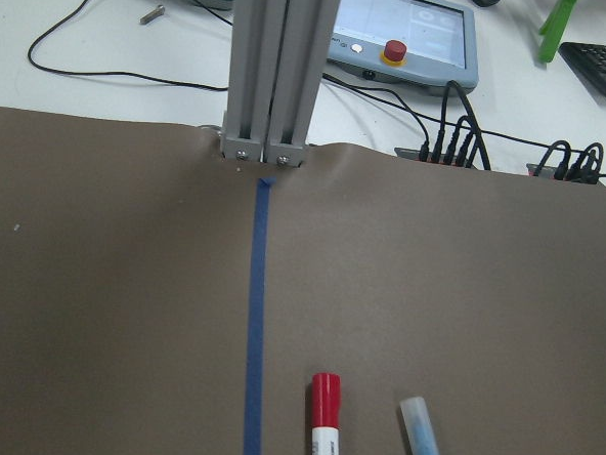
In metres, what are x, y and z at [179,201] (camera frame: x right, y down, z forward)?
(-0.092, -0.019, 0.355)

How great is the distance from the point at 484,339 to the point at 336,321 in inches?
4.29

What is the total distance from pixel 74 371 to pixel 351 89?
496 mm

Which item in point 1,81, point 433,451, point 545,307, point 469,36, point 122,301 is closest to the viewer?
point 433,451

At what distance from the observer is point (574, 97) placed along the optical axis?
73.6 centimetres

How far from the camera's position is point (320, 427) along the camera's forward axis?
27.0cm

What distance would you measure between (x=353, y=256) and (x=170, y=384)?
156mm

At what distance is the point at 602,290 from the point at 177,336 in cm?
33.4

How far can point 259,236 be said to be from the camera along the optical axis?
13.81 inches

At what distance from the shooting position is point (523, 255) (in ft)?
1.275

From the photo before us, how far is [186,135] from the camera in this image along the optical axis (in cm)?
38.9

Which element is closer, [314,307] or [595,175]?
[314,307]

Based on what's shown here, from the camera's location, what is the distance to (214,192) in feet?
1.198

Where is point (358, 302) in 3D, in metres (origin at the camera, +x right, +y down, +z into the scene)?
(0.039, 0.053, 0.335)

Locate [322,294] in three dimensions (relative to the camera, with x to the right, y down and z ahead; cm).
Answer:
(1.4, 4.7, 33.3)

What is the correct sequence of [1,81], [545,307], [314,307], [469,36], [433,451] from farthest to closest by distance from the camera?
1. [469,36]
2. [1,81]
3. [545,307]
4. [314,307]
5. [433,451]

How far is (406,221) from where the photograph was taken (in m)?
0.386

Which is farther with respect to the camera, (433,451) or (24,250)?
(24,250)

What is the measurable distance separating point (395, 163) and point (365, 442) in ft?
0.772

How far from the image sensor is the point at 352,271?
34.9 centimetres

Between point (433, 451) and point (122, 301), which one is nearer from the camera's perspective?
point (433, 451)

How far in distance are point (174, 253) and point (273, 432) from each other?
136 millimetres

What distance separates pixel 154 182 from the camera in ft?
1.181
